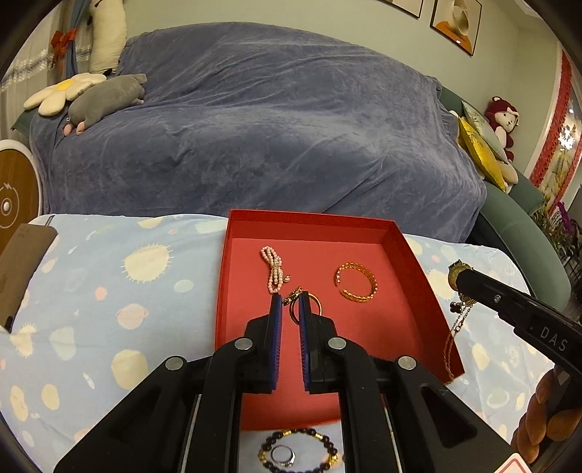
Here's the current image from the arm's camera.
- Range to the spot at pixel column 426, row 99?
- 1.022m.
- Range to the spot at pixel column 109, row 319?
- 0.180m.
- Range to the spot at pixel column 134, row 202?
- 0.677m.
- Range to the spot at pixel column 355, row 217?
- 0.306m.
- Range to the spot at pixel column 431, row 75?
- 1.040m.
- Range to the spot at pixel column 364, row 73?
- 0.922m.
